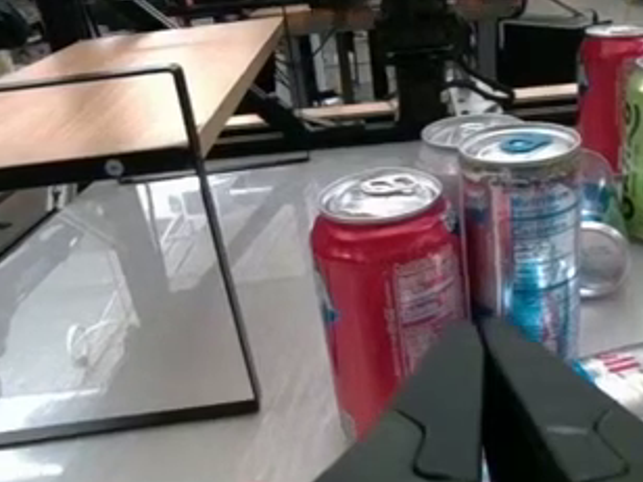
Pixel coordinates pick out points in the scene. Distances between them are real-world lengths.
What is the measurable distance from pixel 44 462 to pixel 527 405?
344 mm

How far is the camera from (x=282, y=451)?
0.34 meters

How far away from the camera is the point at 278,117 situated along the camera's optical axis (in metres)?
0.78

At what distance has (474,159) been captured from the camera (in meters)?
0.27

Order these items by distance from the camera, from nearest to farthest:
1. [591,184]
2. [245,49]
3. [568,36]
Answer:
[591,184] → [245,49] → [568,36]

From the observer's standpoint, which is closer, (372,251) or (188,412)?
(372,251)

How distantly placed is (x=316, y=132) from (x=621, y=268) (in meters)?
0.46

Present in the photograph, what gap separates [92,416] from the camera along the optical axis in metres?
0.39

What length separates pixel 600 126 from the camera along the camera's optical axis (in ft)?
1.50

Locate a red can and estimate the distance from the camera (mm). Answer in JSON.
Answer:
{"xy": [387, 301], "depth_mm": 268}

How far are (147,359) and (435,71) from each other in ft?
1.43

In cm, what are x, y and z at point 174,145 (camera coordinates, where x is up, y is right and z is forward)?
(4.2, -6.2, 30.6)

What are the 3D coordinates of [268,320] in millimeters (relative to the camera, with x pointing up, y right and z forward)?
(-52, -33, 455)

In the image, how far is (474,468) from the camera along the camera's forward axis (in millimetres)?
62

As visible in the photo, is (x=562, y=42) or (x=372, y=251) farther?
(x=562, y=42)

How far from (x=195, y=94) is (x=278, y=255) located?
0.18m

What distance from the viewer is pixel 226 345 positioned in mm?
435

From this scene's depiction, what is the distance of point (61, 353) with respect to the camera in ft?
1.52
